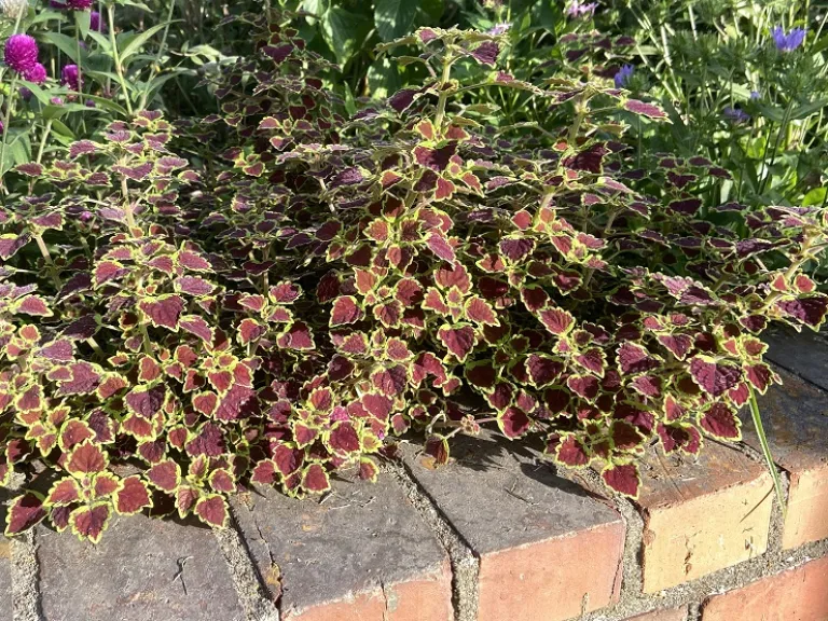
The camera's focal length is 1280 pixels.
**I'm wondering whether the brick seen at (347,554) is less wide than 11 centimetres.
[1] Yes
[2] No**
1

